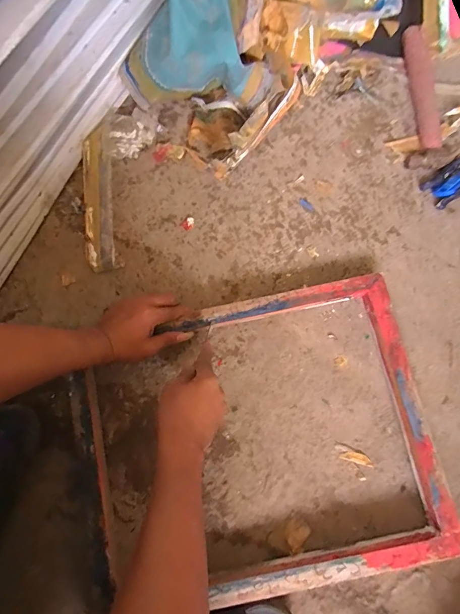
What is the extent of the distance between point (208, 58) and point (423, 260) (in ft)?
1.46

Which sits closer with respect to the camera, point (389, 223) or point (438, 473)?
point (438, 473)

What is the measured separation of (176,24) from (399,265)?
0.48 m

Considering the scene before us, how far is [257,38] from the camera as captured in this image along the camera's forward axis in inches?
21.08

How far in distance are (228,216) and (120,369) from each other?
0.31m

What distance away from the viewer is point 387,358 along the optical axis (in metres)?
0.55

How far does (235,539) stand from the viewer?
53.5 centimetres

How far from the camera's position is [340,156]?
638 millimetres

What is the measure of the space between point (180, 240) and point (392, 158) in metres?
0.39

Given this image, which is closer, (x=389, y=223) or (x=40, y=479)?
(x=40, y=479)

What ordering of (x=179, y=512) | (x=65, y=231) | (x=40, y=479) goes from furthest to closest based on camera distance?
1. (x=65, y=231)
2. (x=40, y=479)
3. (x=179, y=512)

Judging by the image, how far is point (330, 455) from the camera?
0.56 metres

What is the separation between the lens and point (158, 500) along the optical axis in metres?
0.38

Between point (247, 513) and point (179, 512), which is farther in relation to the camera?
point (247, 513)

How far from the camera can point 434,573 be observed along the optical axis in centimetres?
52.9

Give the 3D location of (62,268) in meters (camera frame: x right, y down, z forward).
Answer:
(-0.277, -0.064, 0.612)

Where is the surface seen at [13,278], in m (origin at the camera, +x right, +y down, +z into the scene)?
(-0.358, -0.047, 0.610)

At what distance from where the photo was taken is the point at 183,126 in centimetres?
65.2

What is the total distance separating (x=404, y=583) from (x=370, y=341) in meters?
0.34

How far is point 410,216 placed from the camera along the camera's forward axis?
0.61m

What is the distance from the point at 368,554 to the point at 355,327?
0.31 metres

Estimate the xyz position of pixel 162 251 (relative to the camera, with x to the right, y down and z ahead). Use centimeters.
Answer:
(-11.3, -9.4, 62.0)

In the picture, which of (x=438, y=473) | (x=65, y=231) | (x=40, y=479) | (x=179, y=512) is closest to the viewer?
(x=179, y=512)
